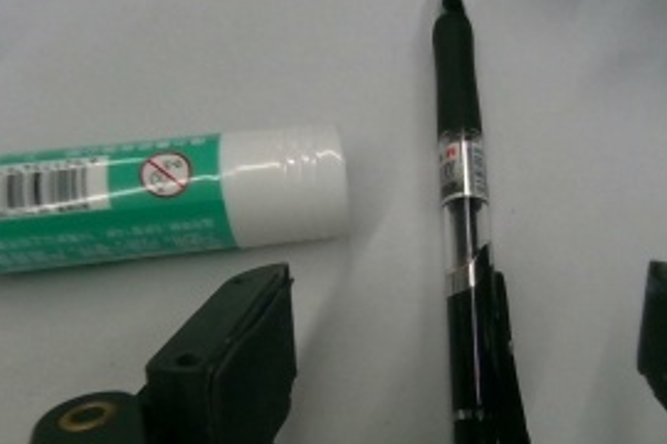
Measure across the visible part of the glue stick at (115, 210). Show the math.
Physical size ≈ 2.3 cm
Endpoints: (110, 146), (120, 259)
Size in pixels = √((120 − 110)² + (259 − 146)²) = 113 px
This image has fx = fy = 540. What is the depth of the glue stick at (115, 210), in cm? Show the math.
Distance = focal length × physical size / size in pixels = 540 × 2.3 / 113 = 11.0 cm
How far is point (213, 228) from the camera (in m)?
0.11
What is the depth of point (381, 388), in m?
0.12
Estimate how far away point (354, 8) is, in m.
0.16
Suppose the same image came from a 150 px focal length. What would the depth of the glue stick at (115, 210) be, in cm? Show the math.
Distance = focal length × physical size / size in pixels = 150 × 2.3 / 113 = 3.1 cm
